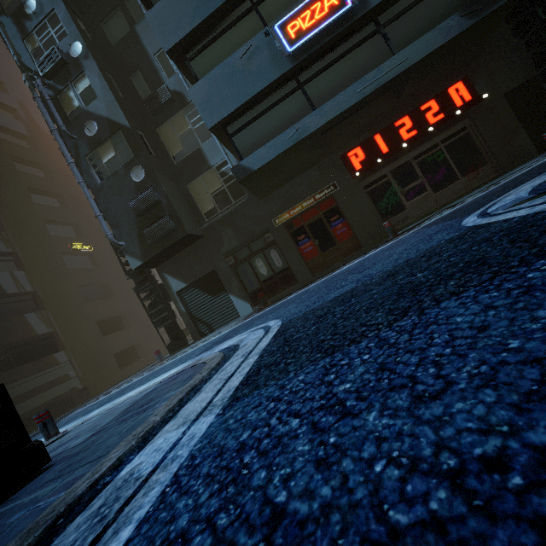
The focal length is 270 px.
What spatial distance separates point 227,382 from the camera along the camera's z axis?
2.38m

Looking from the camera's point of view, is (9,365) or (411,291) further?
(9,365)

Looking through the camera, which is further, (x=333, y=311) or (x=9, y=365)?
(x=9, y=365)

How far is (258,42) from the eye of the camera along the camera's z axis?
27.6 ft

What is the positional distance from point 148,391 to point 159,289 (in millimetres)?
9308

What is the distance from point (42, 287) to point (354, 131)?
21.7m

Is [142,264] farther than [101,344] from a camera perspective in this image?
No

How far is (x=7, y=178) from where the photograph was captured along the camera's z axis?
20.6m

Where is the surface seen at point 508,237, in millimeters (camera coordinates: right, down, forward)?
(1774, -267, 2061)

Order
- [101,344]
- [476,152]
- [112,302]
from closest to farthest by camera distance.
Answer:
[476,152] < [101,344] < [112,302]

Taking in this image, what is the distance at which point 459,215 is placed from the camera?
17.3ft

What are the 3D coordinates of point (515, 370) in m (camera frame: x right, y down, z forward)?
(0.68, 0.27, 0.76)

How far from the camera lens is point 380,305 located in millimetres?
2121

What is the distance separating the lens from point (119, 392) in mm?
8453

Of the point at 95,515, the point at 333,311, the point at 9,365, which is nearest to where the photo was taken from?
the point at 95,515

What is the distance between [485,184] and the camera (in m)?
9.70

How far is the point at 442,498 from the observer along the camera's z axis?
1.79ft

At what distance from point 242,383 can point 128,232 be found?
37.2ft

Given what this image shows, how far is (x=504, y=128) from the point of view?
975 cm

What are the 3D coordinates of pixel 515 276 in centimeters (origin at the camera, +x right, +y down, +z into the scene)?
(119, 2, 134)

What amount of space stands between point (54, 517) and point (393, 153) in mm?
11755

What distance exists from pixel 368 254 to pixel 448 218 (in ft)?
8.30

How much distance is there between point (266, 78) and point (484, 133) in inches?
317
